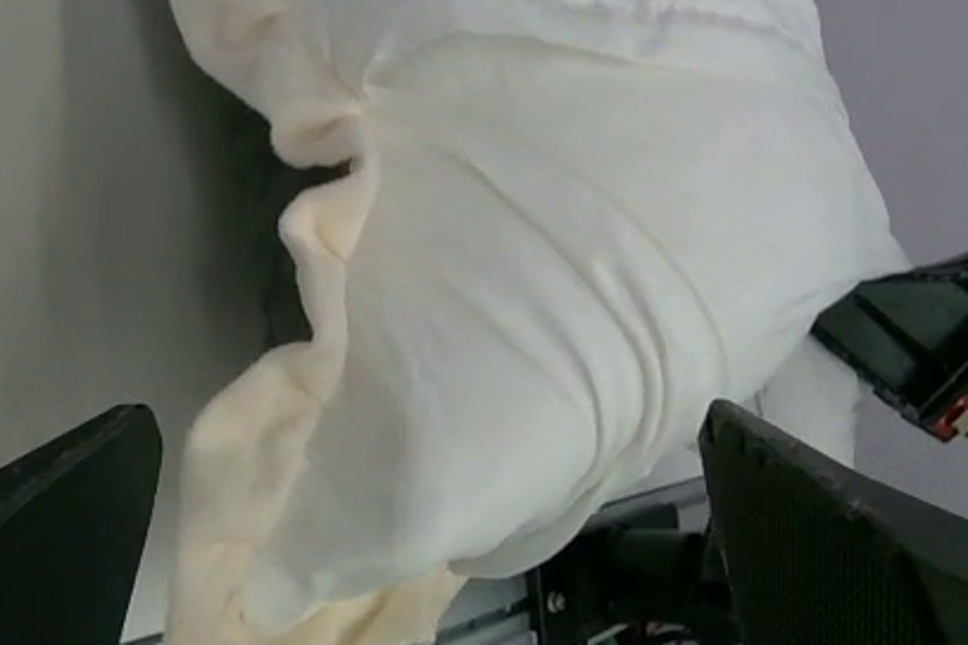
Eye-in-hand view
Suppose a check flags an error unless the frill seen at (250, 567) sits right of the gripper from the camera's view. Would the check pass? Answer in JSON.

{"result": "no"}

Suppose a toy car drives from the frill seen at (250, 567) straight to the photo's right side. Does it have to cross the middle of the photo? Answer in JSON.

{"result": "yes"}

